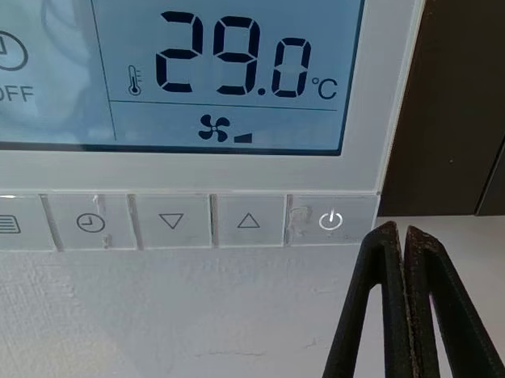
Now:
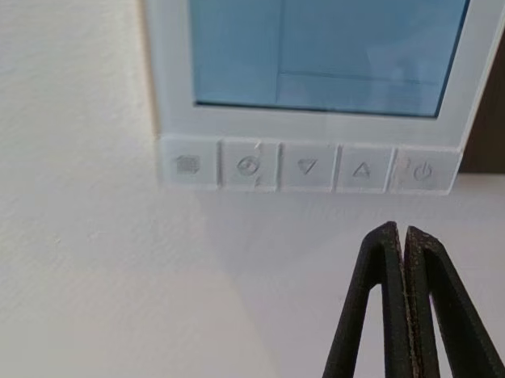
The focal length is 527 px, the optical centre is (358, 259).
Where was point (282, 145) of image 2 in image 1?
[132, 197]
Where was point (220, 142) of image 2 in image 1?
[44, 195]
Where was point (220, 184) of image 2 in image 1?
[58, 246]
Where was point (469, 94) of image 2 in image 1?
[380, 124]
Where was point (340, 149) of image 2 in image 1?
[213, 197]
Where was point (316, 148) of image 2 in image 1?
[181, 197]
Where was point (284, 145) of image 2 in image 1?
[135, 196]
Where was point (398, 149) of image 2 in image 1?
[293, 195]
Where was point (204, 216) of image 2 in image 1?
[65, 273]
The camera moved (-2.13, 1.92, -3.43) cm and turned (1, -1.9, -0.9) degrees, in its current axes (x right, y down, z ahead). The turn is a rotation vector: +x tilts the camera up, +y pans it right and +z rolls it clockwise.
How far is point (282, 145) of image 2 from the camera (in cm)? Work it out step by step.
Same point in image 1: (132, 197)
Lens distortion: small
With the camera's turn undone = (132, 197) rotated by (-1, 1.9, 0.9) degrees = (154, 204)
Shift in x = 154 - 282 = -128 px
Pixels from centre = 154 - 358 = -204 px
Depth = (focal length · move right - pixels from centre · move ahead) / shift = (527 · (-2.13) - (-204) · (-3.43)) / (-128) = (-1122.51 - 699.72) / (-128) = -1822.23 / (-128) = 14.2 cm
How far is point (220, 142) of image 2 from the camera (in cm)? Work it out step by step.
Same point in image 1: (44, 195)
Lens distortion: small
With the camera's turn undone = (44, 195) rotated by (-1, 1.9, 0.9) degrees = (69, 201)
Shift in x = 69 - 220 = -151 px
Pixels from centre = 69 - 358 = -289 px
Depth = (focal length · move right - pixels from centre · move ahead) / shift = (527 · (-2.13) - (-289) · (-3.43)) / (-151) = (-1122.51 - 991.27) / (-151) = -2113.78 / (-151) = 14.0 cm
